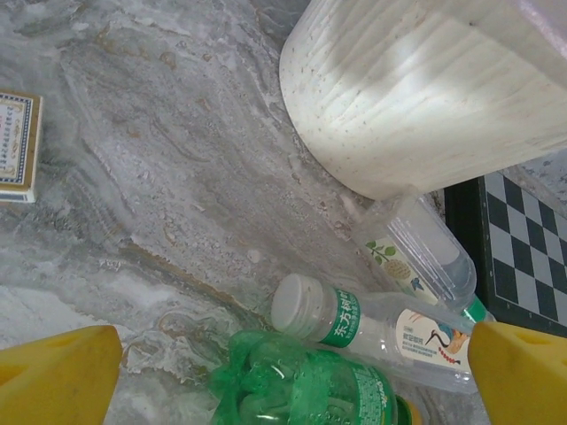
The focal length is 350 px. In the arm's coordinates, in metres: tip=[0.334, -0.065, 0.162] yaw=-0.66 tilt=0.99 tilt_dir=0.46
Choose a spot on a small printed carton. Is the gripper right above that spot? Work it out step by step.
Small printed carton: pixel (16, 146)
Going straight down, the gripper lands at: (160, 352)
Offset right in the image: about -0.094 m
Offset up in the image: about 0.100 m
Image right, in the arm's axes = (cos(yaw), sin(yaw)) = (cos(-0.66), sin(-0.66)) = (0.790, -0.613)
Image up, in the arm's axes = (-sin(yaw), cos(yaw)) = (0.613, 0.790)
Move = offset right * image right + offset up * image up = -0.094 * (0.790, -0.613) + 0.100 * (0.613, 0.790) = (-0.013, 0.137) m
New position = tip + move = (0.334, -0.065) + (-0.013, 0.137) = (0.321, 0.072) m
Length of the move = sqrt((-0.013)^2 + 0.137^2) = 0.138 m
Lined up (within 0.02 m)? 0.138 >= 0.02, so no
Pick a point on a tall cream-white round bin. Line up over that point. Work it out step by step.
Tall cream-white round bin: pixel (425, 96)
Going straight down, the gripper lands at: (160, 352)
Offset right in the image: about 0.114 m
Offset up in the image: about 0.152 m
Image right, in the arm's axes = (cos(yaw), sin(yaw)) = (cos(-0.66), sin(-0.66)) = (0.790, -0.613)
Image up, in the arm's axes = (-sin(yaw), cos(yaw)) = (0.613, 0.790)
Move = offset right * image right + offset up * image up = 0.114 * (0.790, -0.613) + 0.152 * (0.613, 0.790) = (0.183, 0.050) m
New position = tip + move = (0.334, -0.065) + (0.183, 0.050) = (0.517, -0.015) m
Length of the move = sqrt(0.183^2 + 0.050^2) = 0.190 m
Lined up to begin with (within 0.02 m)? 0.190 >= 0.02, so no
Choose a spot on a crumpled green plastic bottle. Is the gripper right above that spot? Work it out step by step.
Crumpled green plastic bottle: pixel (301, 390)
Going straight down, the gripper lands at: (160, 352)
Offset right in the image: about 0.060 m
Offset up in the image: about -0.019 m
Image right, in the arm's axes = (cos(yaw), sin(yaw)) = (cos(-0.66), sin(-0.66)) = (0.790, -0.613)
Image up, in the arm's axes = (-sin(yaw), cos(yaw)) = (0.613, 0.790)
Move = offset right * image right + offset up * image up = 0.060 * (0.790, -0.613) + (-0.019) * (0.613, 0.790) = (0.036, -0.052) m
New position = tip + move = (0.334, -0.065) + (0.036, -0.052) = (0.370, -0.117) m
Length of the move = sqrt(0.036^2 + (-0.052)^2) = 0.063 m
Lined up (within 0.02 m)? 0.063 >= 0.02, so no
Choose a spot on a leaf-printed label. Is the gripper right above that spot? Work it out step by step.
Leaf-printed label: pixel (399, 266)
Going straight down, the gripper lands at: (160, 352)
Offset right in the image: about 0.174 m
Offset up in the image: about 0.068 m
Image right, in the arm's axes = (cos(yaw), sin(yaw)) = (cos(-0.66), sin(-0.66)) = (0.790, -0.613)
Image up, in the arm's axes = (-sin(yaw), cos(yaw)) = (0.613, 0.790)
Move = offset right * image right + offset up * image up = 0.174 * (0.790, -0.613) + 0.068 * (0.613, 0.790) = (0.179, -0.053) m
New position = tip + move = (0.334, -0.065) + (0.179, -0.053) = (0.513, -0.118) m
Length of the move = sqrt(0.179^2 + (-0.053)^2) = 0.187 m
Lined up (within 0.02 m)? 0.187 >= 0.02, so no
